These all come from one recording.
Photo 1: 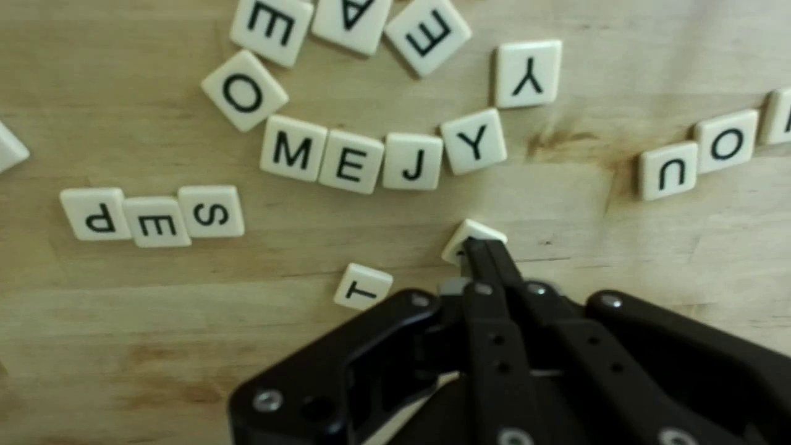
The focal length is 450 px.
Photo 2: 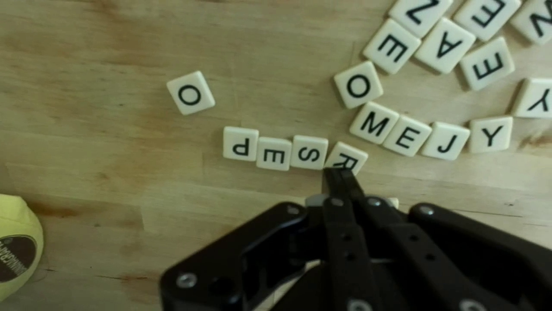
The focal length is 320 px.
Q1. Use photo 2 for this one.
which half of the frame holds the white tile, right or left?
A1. right

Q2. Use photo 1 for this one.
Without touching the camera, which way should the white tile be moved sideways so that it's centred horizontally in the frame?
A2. right

